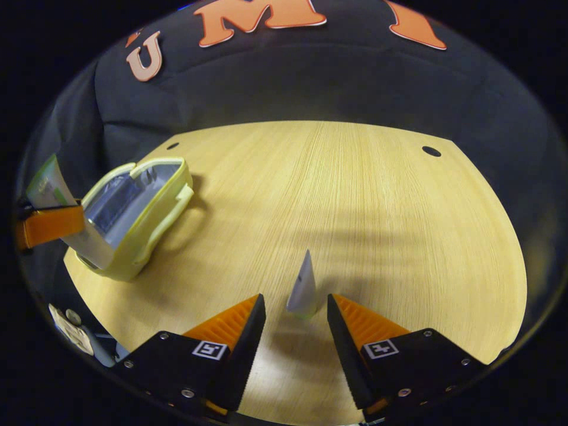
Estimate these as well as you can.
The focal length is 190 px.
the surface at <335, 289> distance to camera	7.4 inches
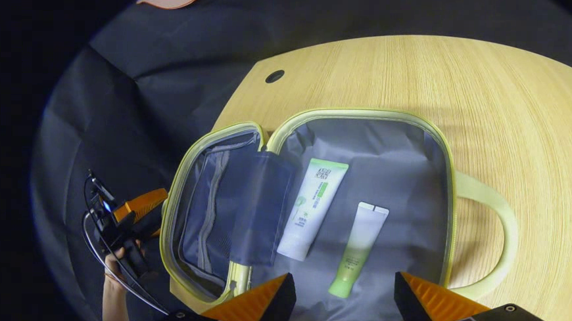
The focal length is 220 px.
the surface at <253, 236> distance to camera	8.7 inches
